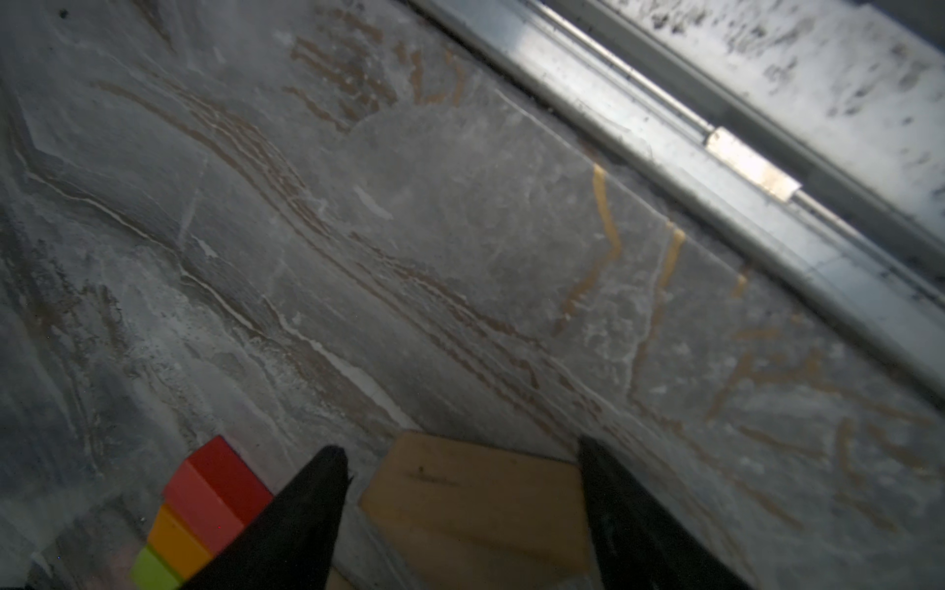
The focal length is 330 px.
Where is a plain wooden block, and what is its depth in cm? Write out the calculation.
Location: (480, 537)
Opposite edges: (361, 497), (589, 543)
Span in the image = √((589 - 361)² + (543 - 497)²) = 233 px
Physical span ≈ 5.7 cm
Distance = focal length · physical span / span in the image = 330 · 5.7 / 233 = 8.1 cm
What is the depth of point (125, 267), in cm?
13.2
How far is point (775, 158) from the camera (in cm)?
6.8
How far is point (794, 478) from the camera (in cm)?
8.1
